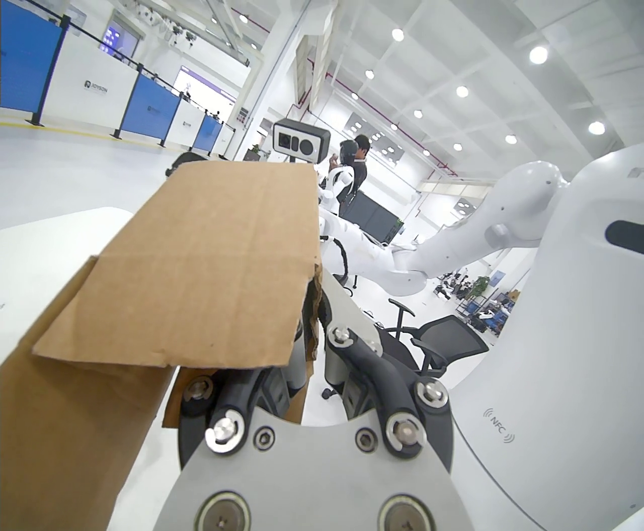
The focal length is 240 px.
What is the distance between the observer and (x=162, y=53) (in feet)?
15.76

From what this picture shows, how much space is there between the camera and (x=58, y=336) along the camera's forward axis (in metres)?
0.06

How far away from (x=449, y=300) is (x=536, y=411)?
7039 millimetres

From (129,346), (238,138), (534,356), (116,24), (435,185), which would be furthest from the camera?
(435,185)

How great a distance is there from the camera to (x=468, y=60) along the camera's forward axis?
11.972ft

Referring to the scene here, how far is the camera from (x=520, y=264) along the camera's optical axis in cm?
534.7

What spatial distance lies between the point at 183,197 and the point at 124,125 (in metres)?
5.11

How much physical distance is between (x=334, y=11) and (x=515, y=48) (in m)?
3.71

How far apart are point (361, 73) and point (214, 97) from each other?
375.2 centimetres

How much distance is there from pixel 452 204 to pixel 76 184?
7.66 metres

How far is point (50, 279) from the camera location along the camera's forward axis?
1.151ft

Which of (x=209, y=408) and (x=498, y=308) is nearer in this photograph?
(x=209, y=408)

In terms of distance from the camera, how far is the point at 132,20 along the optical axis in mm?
4096

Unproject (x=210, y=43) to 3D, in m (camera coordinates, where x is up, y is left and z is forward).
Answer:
(5.298, 2.393, 5.239)

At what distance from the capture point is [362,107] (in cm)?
671.7

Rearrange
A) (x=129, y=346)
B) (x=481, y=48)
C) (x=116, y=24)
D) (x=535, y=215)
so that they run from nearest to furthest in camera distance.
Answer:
1. (x=129, y=346)
2. (x=535, y=215)
3. (x=481, y=48)
4. (x=116, y=24)

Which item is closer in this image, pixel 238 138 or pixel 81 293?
pixel 81 293

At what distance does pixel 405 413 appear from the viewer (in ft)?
0.21

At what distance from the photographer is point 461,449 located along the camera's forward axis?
25.9 centimetres

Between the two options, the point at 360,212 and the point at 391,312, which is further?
the point at 360,212

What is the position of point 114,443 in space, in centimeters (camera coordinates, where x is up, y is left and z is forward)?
(-6.0, 6.9, 7.7)

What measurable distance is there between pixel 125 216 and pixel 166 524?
759 millimetres

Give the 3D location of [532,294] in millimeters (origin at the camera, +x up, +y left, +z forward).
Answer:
(-27, -266, 280)
